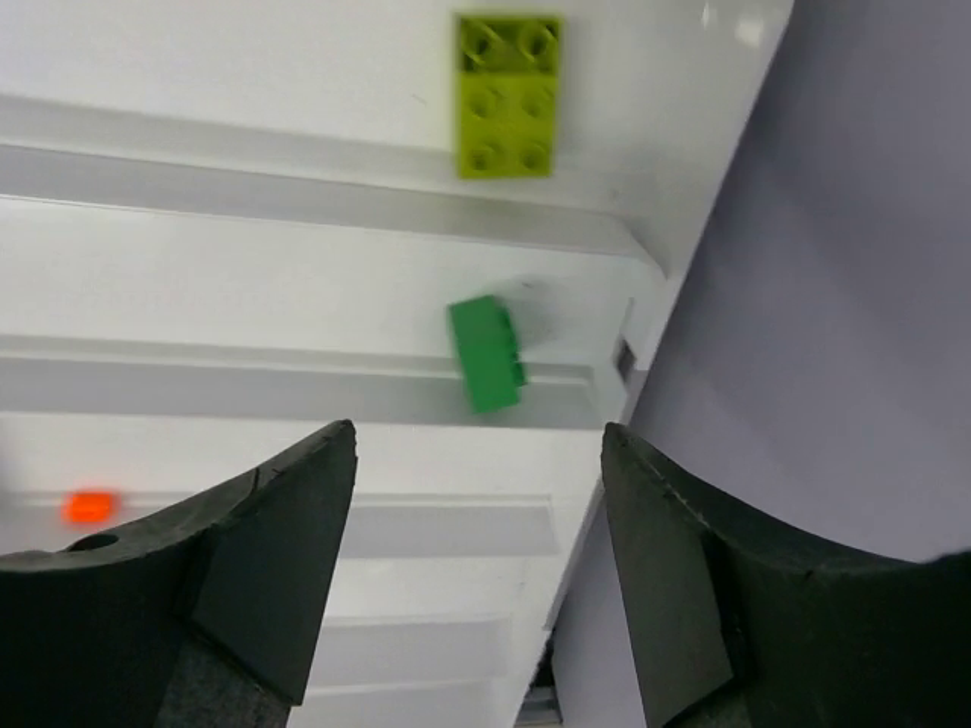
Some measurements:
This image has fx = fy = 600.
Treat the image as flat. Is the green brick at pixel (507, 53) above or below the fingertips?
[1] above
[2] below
1
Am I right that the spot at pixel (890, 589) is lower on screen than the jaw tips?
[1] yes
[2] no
1
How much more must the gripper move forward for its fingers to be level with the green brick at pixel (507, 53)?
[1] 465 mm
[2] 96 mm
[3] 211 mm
2
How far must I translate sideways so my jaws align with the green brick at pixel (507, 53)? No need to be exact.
right: 7 mm
